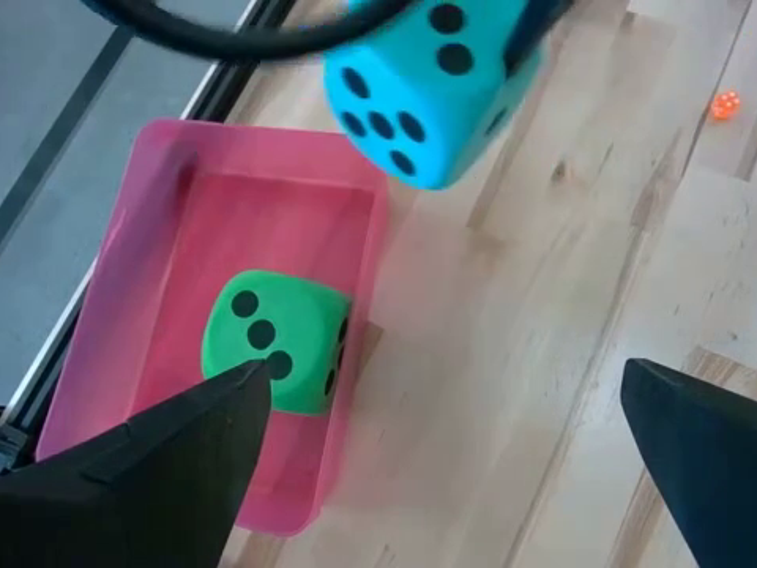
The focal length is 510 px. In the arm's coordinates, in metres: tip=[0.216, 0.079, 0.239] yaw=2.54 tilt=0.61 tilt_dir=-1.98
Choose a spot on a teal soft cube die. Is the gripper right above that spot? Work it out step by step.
Teal soft cube die: at (425, 97)
Going straight down, the gripper lands at: (469, 406)
Offset right in the picture ≈ -0.011 m
Offset up in the picture ≈ 0.121 m
Picture right, in the arm's axes = (cos(yaw), sin(yaw)) = (cos(2.54), sin(2.54)) = (-0.824, 0.566)
Picture up, in the arm's axes = (-sin(yaw), cos(yaw)) = (-0.566, -0.824)
Move = offset right × picture right + offset up × picture up = -0.011 × (-0.824, 0.566) + 0.121 × (-0.566, -0.824) = (-0.059, -0.106) m
Goal = tip + move = (0.216, 0.079) + (-0.059, -0.106) = (0.157, -0.027) m
Distance to move = √((-0.059)² + (-0.106)²) = 0.121 m
Lined up (within 0.02 m)? 0.121 ≥ 0.02, so no
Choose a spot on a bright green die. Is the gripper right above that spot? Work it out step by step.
Bright green die: at (278, 316)
Going straight down, the gripper lands at: (469, 406)
Offset right in the picture ≈ -0.110 m
Offset up in the picture ≈ 0.051 m
Picture right, in the arm's axes = (cos(yaw), sin(yaw)) = (cos(2.54), sin(2.54)) = (-0.824, 0.566)
Picture up, in the arm's axes = (-sin(yaw), cos(yaw)) = (-0.566, -0.824)
Move = offset right × picture right + offset up × picture up = -0.110 × (-0.824, 0.566) + 0.051 × (-0.566, -0.824) = (0.062, -0.104) m
Goal = tip + move = (0.216, 0.079) + (0.062, -0.104) = (0.278, -0.025) m
Distance to move = √(0.062² + (-0.104)²) = 0.121 m
Lined up (within 0.02 m)? 0.121 ≥ 0.02, so no
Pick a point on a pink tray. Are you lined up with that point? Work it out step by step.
Pink tray: at (246, 198)
Going straight down, the gripper lands at: (469, 406)
Offset right in the picture ≈ -0.175 m
Offset up in the picture ≈ 0.168 m
Picture right, in the arm's axes = (cos(yaw), sin(yaw)) = (cos(2.54), sin(2.54)) = (-0.824, 0.566)
Picture up, in the arm's axes = (-sin(yaw), cos(yaw)) = (-0.566, -0.824)
Move = offset right × picture right + offset up × picture up = -0.175 × (-0.824, 0.566) + 0.168 × (-0.566, -0.824) = (0.049, -0.237) m
Goal = tip + move = (0.216, 0.079) + (0.049, -0.237) = (0.265, -0.158) m
Distance to move = √(0.049² + (-0.237)²) = 0.242 m
Lined up (within 0.02 m)? 0.242 ≥ 0.02, so no
